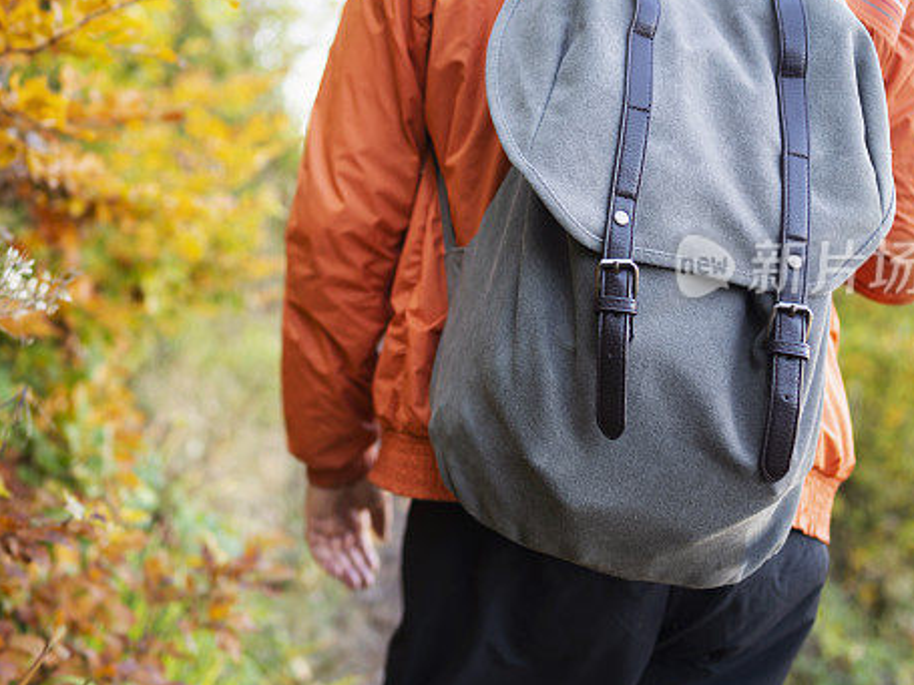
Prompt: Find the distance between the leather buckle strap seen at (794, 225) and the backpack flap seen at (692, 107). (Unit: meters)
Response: ~0.094 m

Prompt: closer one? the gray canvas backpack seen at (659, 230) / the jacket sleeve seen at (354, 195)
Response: The gray canvas backpack

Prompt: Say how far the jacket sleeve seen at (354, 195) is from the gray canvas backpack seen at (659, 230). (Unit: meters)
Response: ~0.254 m

